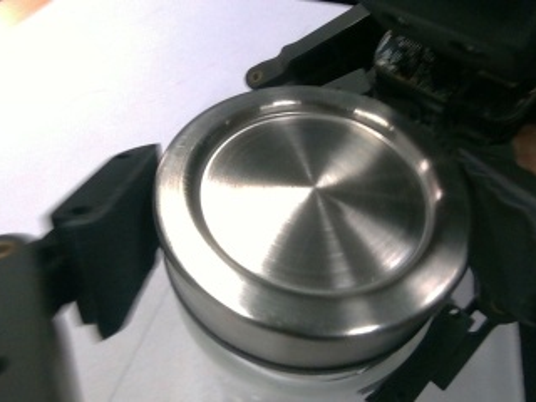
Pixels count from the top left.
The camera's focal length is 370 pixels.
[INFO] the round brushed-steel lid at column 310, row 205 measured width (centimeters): 7
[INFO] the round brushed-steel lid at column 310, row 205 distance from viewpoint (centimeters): 8
